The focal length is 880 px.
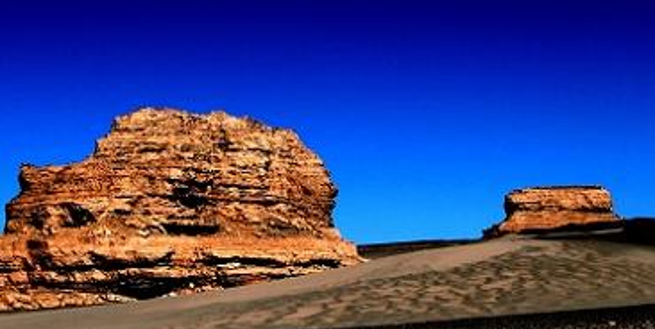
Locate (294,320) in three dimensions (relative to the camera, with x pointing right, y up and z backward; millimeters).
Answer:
(-827, -3952, -22035)

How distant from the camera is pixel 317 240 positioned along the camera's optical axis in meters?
45.4

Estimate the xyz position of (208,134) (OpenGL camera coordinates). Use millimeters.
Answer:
(-6083, 1497, -45165)

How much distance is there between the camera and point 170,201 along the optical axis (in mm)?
43220

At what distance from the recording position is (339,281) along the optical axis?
2835cm

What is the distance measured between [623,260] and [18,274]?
1092 inches

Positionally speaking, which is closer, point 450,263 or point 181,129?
point 450,263

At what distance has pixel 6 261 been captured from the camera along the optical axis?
1647 inches

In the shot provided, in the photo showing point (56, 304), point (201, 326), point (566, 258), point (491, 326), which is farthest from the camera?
point (56, 304)

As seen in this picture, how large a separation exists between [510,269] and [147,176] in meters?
21.9

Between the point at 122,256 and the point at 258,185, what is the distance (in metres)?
7.68

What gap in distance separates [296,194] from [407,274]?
18.4 m

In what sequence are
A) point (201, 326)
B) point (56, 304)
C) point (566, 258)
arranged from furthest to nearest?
point (56, 304) → point (566, 258) → point (201, 326)

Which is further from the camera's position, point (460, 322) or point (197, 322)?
point (197, 322)

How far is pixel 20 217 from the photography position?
4370 cm

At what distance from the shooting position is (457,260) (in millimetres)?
29660

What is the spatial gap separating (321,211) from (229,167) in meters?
5.76

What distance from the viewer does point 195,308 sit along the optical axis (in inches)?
1034

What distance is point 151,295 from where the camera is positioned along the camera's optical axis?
4135cm

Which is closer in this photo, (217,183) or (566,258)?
(566,258)

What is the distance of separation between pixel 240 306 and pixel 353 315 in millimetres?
4440

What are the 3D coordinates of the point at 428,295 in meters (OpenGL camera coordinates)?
(2.80, -3.64, -24.03)

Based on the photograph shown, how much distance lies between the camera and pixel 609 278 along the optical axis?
25.5 meters
